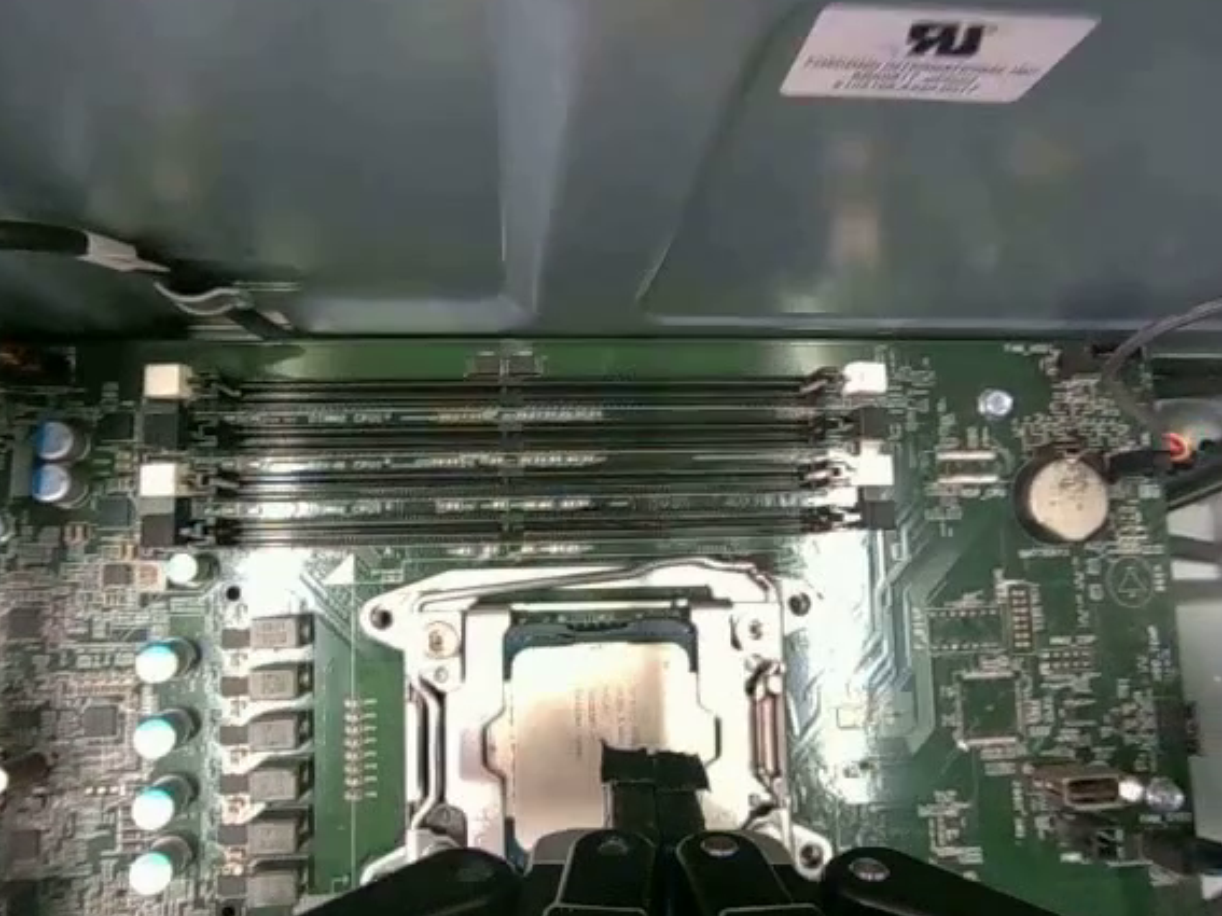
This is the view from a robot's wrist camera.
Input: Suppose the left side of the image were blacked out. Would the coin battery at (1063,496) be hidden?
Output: No
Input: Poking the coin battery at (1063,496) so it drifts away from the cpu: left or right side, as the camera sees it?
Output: Left
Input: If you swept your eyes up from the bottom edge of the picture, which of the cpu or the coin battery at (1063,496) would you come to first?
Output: The cpu
